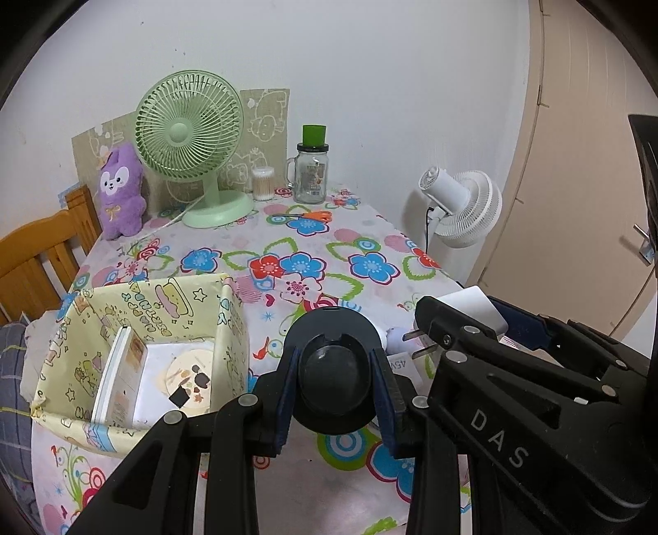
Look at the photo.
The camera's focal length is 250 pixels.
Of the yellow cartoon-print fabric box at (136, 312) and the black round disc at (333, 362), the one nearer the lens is the black round disc.
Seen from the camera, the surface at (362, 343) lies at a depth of 12.0 centimeters.
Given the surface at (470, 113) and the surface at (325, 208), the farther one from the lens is the surface at (470, 113).
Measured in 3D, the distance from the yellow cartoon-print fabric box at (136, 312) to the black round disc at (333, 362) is 22.8 centimeters.
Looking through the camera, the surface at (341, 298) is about 34.6 centimeters away.
